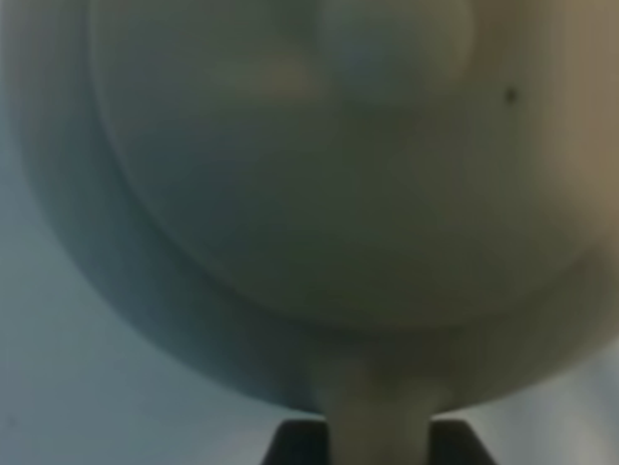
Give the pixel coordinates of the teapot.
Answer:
(386,82)

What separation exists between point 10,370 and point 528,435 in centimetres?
9.4

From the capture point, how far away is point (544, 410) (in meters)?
0.18

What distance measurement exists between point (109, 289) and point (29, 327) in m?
0.02

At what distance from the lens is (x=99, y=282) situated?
180 mm

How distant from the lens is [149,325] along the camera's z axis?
17.8cm

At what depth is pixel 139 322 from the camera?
17.9 cm

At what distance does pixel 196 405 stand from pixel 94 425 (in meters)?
0.02

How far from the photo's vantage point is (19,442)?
7.36 inches

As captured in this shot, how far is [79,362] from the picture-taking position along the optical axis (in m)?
0.18

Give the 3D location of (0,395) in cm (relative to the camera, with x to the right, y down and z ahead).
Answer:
(-5.5, 2.9, 18.6)

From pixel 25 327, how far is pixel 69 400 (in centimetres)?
1.5

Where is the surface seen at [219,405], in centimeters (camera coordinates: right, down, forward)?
(-1.6, 3.1, 18.5)

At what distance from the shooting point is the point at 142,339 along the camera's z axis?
18.4cm

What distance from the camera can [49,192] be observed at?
0.18 metres
